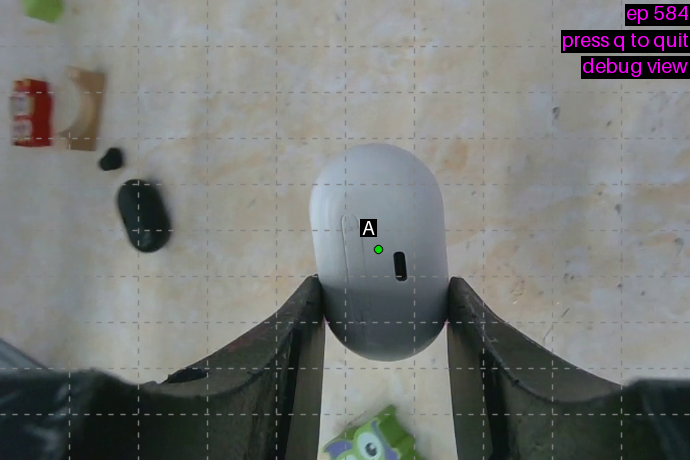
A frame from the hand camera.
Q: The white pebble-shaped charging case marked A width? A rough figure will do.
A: 0.04 m.
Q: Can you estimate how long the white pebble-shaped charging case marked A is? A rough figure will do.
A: 0.06 m.
